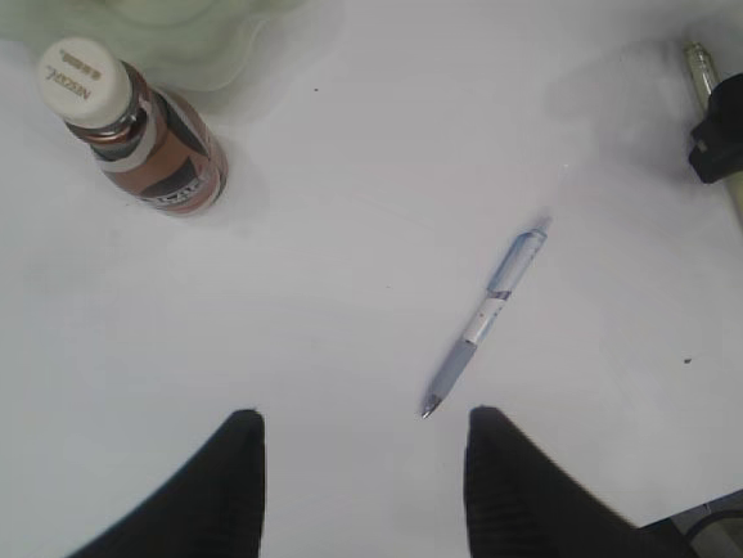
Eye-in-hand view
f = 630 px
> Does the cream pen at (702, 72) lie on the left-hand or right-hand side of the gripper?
right
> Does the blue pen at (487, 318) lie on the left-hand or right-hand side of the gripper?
right
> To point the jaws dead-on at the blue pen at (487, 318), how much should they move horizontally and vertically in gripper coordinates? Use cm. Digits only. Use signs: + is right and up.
[8.0, -8.7]
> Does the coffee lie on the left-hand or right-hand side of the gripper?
left
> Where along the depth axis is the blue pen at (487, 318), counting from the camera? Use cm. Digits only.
39.6
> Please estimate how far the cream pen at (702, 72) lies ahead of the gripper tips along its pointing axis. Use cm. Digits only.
33.7
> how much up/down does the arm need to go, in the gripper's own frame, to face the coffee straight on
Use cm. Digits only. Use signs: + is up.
2.9
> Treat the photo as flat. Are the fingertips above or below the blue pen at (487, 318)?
below
